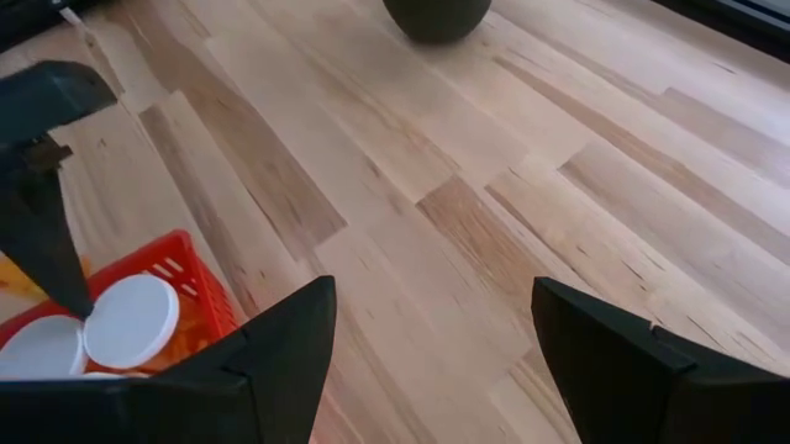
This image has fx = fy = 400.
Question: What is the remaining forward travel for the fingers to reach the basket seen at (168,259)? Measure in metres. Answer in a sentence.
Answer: Counting only the direction the gripper points, the basket is ahead of the jaw tips by 0.111 metres.

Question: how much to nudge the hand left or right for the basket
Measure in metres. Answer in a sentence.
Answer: Laterally, the basket lies away from the gripper tips by 0.146 metres left.

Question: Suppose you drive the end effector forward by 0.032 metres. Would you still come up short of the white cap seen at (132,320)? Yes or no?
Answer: yes

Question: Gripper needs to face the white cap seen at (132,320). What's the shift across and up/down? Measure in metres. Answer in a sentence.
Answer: To face the white cap seen at (132,320) head-on, the hand should translate 0.141 metres left and 0.056 metres down.

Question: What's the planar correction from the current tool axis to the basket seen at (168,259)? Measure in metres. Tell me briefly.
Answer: Move the gripper 0.146 metres left and 0.045 metres down.

